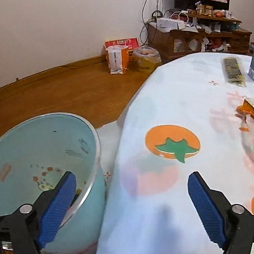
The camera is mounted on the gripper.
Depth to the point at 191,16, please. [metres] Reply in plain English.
Close to 1.454m.

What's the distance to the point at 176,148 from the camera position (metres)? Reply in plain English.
It's roughly 0.188m from the lens.

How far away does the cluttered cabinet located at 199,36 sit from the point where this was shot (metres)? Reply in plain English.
Roughly 1.610m.

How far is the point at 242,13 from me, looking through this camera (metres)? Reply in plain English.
1.929m or so.

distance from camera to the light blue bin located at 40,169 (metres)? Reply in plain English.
About 0.325m.

